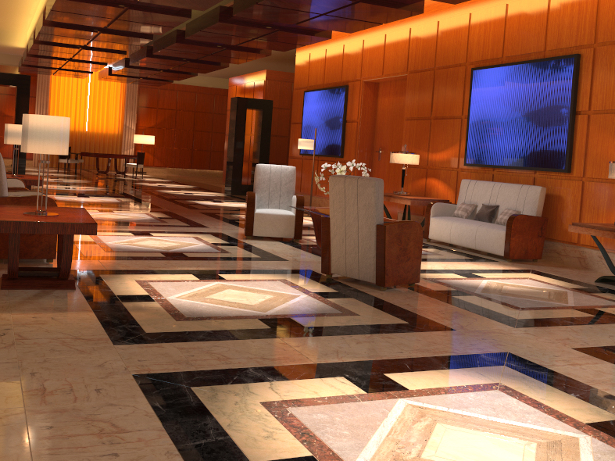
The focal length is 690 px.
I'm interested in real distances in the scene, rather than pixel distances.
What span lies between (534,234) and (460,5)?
4.06m

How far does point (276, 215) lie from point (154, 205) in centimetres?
459

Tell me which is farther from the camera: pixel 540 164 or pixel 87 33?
pixel 87 33

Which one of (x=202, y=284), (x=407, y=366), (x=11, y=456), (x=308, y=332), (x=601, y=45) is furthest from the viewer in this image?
(x=601, y=45)

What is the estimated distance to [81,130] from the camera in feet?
87.4

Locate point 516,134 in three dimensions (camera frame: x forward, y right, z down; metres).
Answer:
(9.39, 2.81, -1.29)

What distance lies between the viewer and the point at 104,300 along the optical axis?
4.85 meters

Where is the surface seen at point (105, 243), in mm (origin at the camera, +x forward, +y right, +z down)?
(7549, -2224, 142)

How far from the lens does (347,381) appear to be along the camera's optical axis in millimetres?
3523

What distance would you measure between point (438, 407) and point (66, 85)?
25790 millimetres

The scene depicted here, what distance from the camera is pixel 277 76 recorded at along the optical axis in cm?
1969

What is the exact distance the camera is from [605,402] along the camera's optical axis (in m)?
3.54

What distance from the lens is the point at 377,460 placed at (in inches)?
104

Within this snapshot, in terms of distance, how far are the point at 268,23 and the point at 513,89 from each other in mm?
4515

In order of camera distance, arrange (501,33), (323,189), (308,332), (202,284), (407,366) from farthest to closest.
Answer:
1. (501,33)
2. (323,189)
3. (202,284)
4. (308,332)
5. (407,366)

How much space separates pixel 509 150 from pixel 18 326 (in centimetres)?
724

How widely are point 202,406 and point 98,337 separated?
1182 mm

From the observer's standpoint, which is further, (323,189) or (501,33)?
(501,33)

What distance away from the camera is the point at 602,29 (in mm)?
8158

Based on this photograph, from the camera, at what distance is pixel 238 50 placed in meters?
14.7

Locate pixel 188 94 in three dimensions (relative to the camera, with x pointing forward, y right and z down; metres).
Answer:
(28.31, -4.94, -5.63)

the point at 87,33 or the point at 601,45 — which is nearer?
the point at 601,45

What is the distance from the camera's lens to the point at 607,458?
2857 mm
